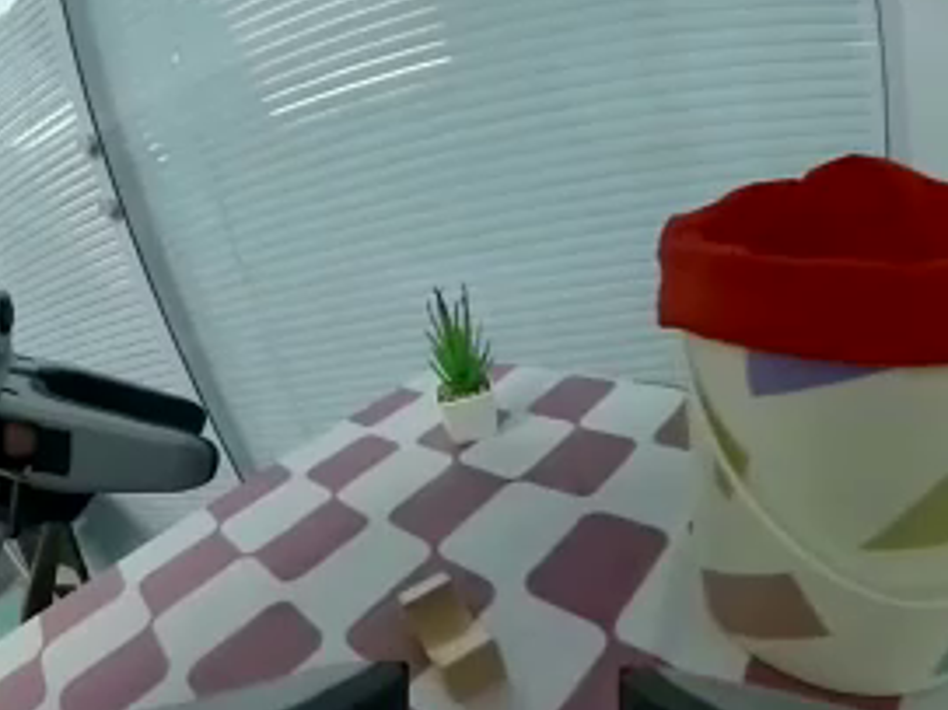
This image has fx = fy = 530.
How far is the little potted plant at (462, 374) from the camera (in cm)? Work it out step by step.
Actual size ≈ 12.5 cm
Endpoints: (448, 300), (475, 438)
Size in pixels = √((475 - 448)² + (438 - 300)²) = 141 px
Distance = focal length · actual size / size in pixels = 530 · 12.5 / 141 = 47.0 cm
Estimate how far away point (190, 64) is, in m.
0.598
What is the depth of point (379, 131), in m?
0.632
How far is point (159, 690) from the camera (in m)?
0.273
